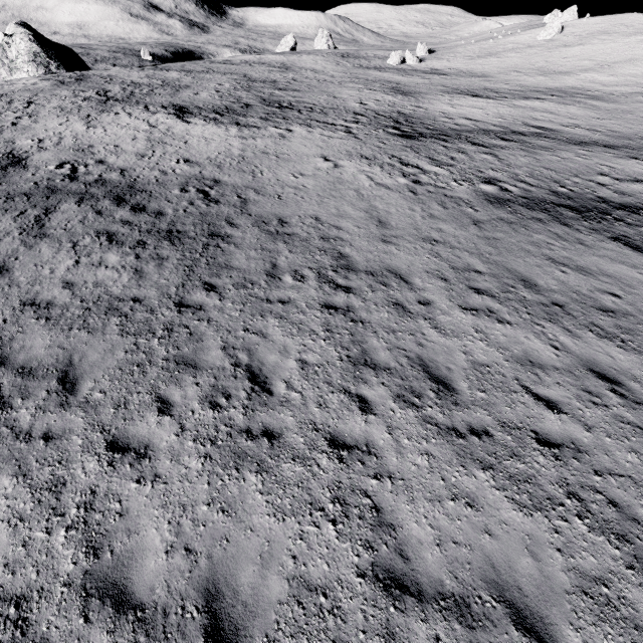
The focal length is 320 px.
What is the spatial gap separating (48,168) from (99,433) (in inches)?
688

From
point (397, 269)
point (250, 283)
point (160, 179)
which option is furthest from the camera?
point (160, 179)

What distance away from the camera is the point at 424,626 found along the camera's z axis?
14.1ft

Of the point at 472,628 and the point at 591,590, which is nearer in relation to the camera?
the point at 472,628

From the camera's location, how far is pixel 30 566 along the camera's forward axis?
15.1 ft

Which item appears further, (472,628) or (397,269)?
(397,269)

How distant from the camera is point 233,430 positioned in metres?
6.28

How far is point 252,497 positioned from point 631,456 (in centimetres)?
720

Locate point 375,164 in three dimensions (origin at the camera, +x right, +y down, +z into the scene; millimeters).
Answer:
(3226, -9437, 19297)

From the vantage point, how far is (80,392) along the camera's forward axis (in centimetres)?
678

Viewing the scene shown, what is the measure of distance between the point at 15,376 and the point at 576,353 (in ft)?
43.5

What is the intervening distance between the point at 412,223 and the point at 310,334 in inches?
311

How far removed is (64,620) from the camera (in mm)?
4215

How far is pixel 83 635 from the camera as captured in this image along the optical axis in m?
4.12

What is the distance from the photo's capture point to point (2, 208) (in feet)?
42.5

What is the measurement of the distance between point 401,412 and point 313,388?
75.7 inches

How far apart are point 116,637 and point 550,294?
1245 centimetres

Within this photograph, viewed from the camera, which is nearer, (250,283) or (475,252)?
(250,283)

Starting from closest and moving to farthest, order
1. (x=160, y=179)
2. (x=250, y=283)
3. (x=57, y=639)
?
(x=57, y=639) → (x=250, y=283) → (x=160, y=179)

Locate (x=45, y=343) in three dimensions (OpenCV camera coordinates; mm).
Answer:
(-6651, 521, 7754)

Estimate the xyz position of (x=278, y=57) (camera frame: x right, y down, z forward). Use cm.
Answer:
(-891, -5501, 6706)

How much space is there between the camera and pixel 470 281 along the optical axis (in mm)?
10430

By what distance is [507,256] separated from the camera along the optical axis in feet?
38.5
